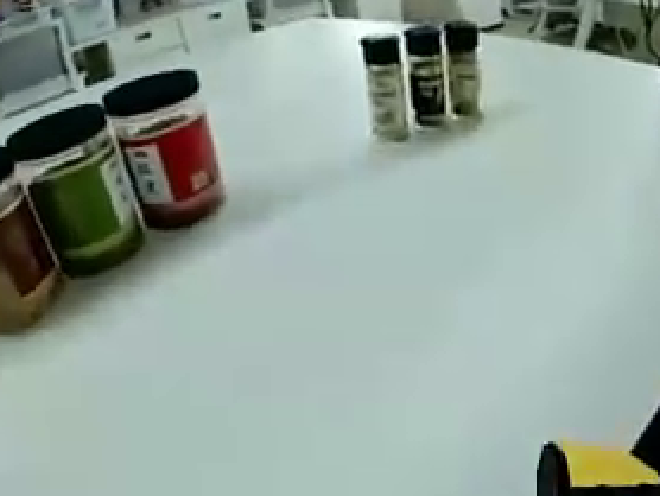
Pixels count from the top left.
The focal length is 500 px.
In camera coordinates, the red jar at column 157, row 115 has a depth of 387 millimetres.
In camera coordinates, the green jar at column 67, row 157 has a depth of 348 millimetres.
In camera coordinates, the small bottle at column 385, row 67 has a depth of 473 millimetres.
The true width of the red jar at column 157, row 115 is 71 millimetres.
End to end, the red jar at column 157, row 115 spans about 132 millimetres.
